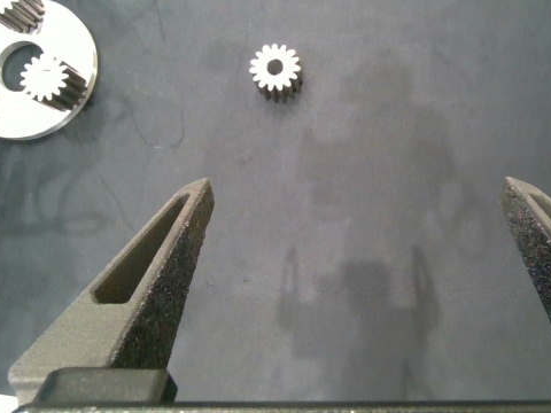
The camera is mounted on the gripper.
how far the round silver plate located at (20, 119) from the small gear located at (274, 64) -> 243 mm.
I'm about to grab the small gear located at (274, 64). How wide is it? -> 42 mm.
